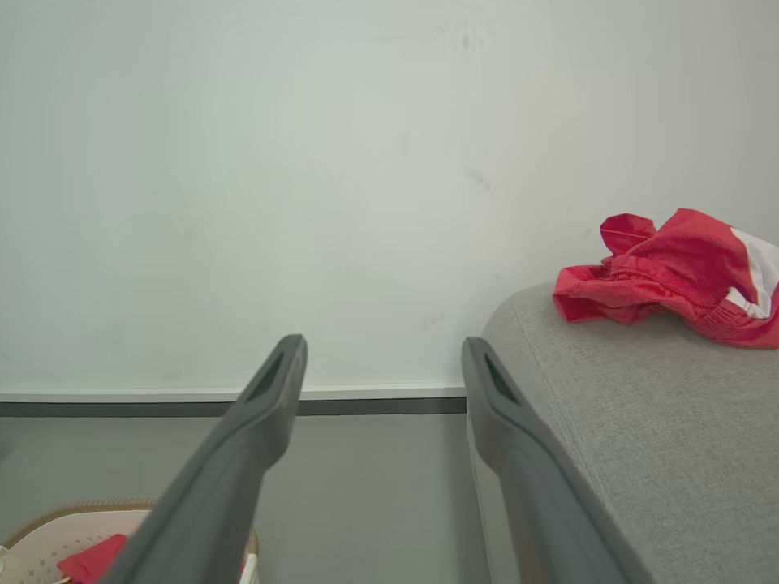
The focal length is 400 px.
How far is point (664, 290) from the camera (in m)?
0.31
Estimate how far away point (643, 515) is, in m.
0.22
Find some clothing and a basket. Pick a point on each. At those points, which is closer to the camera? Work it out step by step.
Clothing: at (693, 268), depth ≈ 31.4 cm
Basket: at (65, 532), depth ≈ 45.2 cm
Compare the depths: 31.4 < 45.2
Answer: clothing
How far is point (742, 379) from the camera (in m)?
0.27
